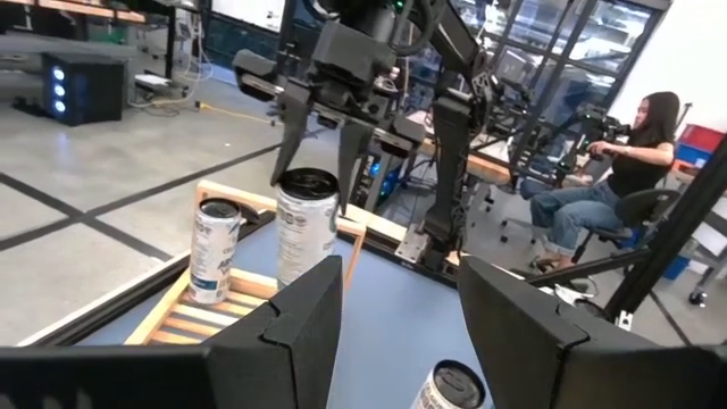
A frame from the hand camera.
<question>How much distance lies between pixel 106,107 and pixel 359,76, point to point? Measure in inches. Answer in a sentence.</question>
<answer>The direct distance between pixel 106,107 and pixel 359,76 works out to 118.0 in.</answer>
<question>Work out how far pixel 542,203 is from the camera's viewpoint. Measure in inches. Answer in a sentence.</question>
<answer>From where the picture was taken, pixel 542,203 is about 91.9 in away.</answer>
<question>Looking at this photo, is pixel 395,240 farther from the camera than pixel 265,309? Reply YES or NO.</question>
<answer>YES</answer>
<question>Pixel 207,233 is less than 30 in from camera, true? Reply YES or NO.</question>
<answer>YES</answer>
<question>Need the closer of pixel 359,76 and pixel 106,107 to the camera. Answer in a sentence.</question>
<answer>Of pixel 359,76 and pixel 106,107, the camera is closer to pixel 359,76.</answer>
